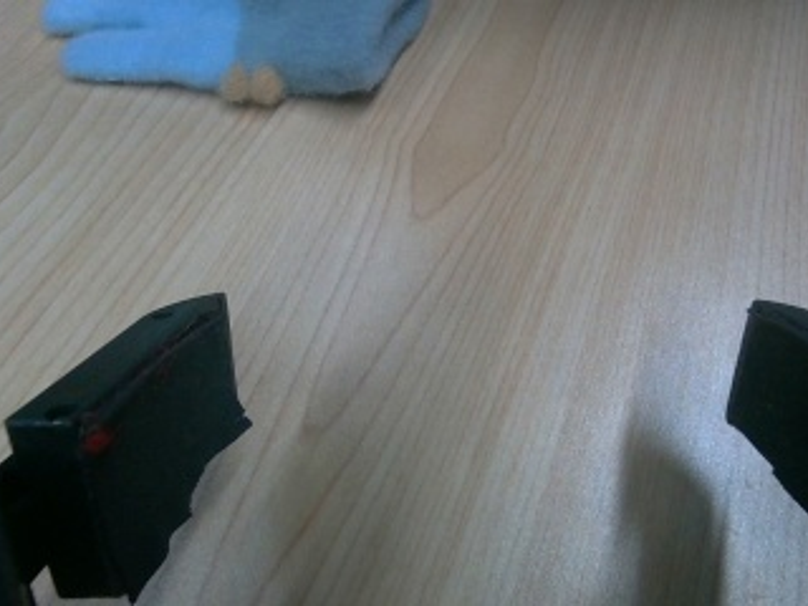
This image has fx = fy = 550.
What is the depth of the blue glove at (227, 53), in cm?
17.3
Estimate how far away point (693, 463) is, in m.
0.106
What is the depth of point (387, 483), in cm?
10.6
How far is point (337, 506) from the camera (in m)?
0.104
